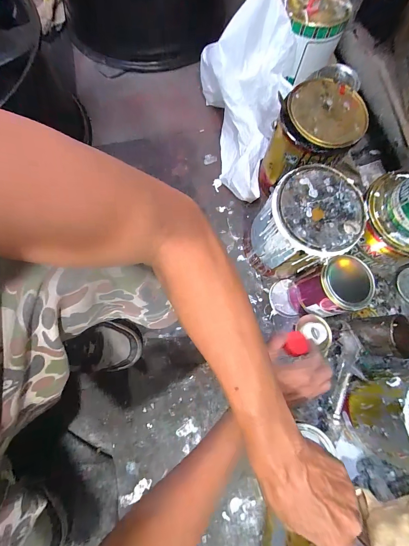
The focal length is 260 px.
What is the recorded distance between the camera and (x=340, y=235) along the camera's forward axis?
1.414ft

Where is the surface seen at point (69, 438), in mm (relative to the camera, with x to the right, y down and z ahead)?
(-264, 322, 509)

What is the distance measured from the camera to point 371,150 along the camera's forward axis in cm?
72.7

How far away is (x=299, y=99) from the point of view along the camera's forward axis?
0.488 m

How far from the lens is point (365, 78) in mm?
621

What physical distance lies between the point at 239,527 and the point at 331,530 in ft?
1.151

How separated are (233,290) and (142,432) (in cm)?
46.1

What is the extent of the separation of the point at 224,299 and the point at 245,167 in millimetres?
491

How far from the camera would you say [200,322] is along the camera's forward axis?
0.213 metres

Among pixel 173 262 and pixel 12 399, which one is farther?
pixel 12 399

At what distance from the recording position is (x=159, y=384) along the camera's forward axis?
0.547 meters

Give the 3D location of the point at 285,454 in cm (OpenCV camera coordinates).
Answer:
(7.3, 16.4, 23.6)

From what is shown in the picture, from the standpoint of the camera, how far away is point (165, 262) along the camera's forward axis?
0.632ft

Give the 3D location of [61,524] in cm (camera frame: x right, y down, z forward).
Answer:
(-25.0, 44.0, 45.8)

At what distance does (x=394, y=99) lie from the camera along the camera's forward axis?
1.931 ft

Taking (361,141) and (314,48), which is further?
(361,141)

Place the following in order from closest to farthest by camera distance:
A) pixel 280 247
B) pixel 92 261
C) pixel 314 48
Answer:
pixel 92 261 → pixel 280 247 → pixel 314 48

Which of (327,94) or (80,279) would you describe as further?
(327,94)

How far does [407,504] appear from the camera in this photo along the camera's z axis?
431 millimetres

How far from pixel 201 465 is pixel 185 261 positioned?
0.807 feet

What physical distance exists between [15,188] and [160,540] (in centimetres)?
31.7

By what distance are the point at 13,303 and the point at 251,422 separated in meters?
0.222

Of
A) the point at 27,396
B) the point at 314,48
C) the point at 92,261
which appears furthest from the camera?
the point at 314,48
